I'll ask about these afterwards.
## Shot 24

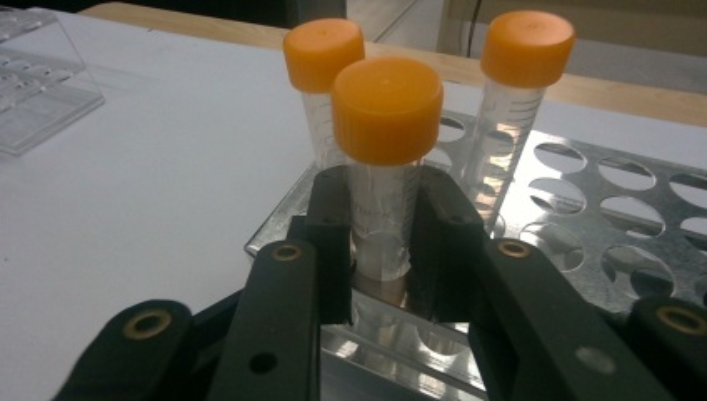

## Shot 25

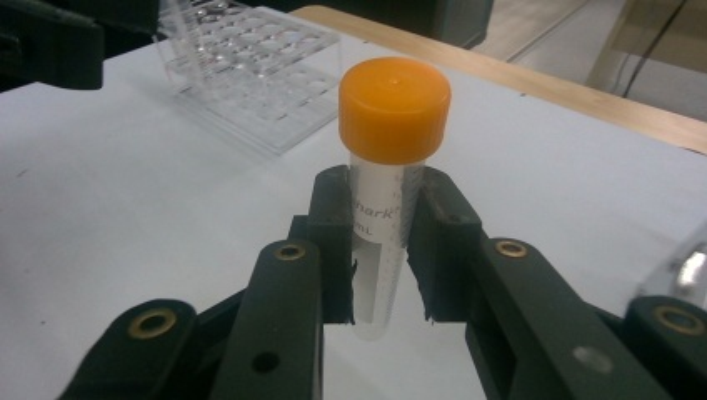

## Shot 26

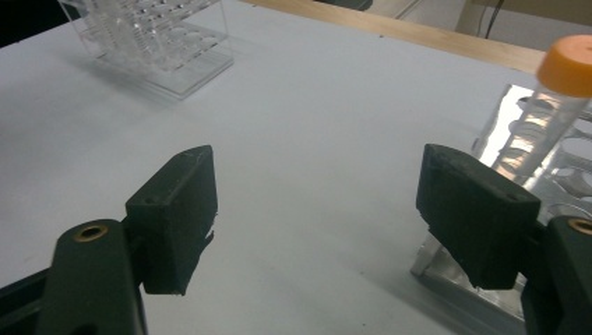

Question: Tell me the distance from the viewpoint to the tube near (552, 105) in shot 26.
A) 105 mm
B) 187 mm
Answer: A

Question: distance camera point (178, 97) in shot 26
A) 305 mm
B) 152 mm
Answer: A

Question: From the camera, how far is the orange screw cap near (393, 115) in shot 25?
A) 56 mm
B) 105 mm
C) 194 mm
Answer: A

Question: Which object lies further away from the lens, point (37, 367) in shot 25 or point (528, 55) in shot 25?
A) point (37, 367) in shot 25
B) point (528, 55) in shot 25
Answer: B

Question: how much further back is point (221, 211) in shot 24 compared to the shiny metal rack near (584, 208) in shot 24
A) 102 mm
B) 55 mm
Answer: A

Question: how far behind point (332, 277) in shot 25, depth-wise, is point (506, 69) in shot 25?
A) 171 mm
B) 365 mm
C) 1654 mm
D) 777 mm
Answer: B

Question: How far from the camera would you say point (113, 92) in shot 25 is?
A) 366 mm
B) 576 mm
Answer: A

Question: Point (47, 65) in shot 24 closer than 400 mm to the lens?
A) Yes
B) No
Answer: A

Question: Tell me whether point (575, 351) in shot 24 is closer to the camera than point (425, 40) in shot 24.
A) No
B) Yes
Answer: B

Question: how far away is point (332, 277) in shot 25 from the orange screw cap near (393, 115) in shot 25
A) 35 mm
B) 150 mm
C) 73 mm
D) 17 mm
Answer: A

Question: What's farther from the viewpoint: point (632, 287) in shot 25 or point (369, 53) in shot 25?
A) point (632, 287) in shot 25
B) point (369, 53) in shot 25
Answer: B

